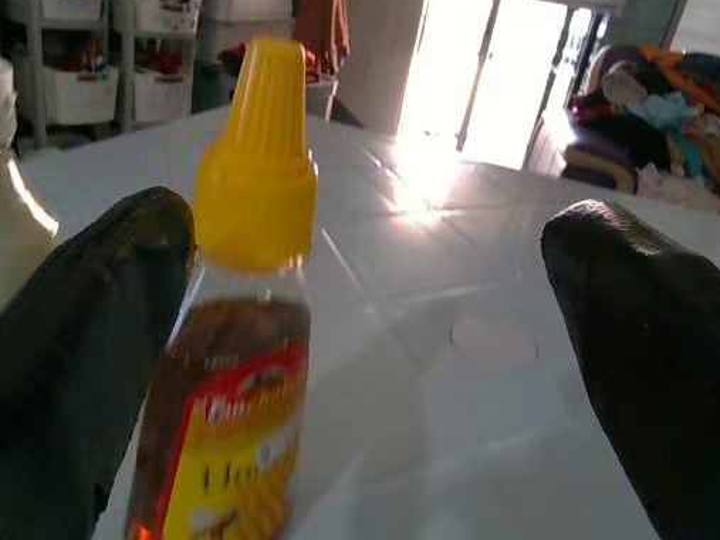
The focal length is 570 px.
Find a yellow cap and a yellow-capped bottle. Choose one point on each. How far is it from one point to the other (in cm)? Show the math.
Yellow cap: at (256, 171), depth: about 13.3 cm
Yellow-capped bottle: at (219, 446), depth: about 15.0 cm
Gap across the image: about 7.3 cm
Depth gap = 15.0 - 13.3 = 1.7 cm
Distance = sqrt(gap across the image^2 + depth gap^2) = sqrt(7.3^2 + 1.7^2) = 7.5 cm
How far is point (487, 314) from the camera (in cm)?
34.8
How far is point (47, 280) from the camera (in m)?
0.068
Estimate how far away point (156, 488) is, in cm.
15.8
